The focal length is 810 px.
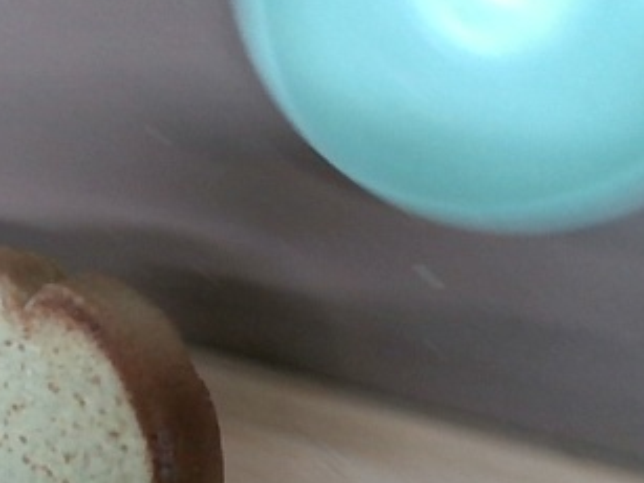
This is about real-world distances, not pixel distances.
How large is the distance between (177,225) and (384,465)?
109 mm

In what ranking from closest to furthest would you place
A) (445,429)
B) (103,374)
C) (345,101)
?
(103,374) → (345,101) → (445,429)

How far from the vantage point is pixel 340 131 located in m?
0.230

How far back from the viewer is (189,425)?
0.484 ft

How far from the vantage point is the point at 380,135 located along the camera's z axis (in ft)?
0.785

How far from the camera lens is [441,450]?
0.274 meters

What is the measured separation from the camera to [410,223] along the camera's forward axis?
27.3 centimetres

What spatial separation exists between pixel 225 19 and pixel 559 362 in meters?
0.155

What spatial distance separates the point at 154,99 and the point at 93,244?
5.7cm

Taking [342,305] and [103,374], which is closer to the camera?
[103,374]

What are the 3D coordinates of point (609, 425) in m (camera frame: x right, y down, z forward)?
(0.091, 0.059, 0.273)

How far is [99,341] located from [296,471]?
0.157 m

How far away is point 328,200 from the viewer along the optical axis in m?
0.276

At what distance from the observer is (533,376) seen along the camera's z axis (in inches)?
10.79

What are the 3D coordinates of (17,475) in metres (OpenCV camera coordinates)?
(-0.063, 0.049, 0.160)

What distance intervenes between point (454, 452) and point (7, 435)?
0.526 ft

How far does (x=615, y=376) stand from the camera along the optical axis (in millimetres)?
270

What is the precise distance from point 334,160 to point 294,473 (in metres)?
0.121

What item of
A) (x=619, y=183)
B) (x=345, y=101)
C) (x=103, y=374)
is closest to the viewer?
(x=103, y=374)

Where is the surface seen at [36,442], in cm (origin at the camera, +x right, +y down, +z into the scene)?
(-5.7, 4.0, 15.5)

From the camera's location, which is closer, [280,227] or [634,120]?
[634,120]

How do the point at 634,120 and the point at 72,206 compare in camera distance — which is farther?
the point at 72,206

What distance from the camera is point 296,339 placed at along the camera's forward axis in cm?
28.4
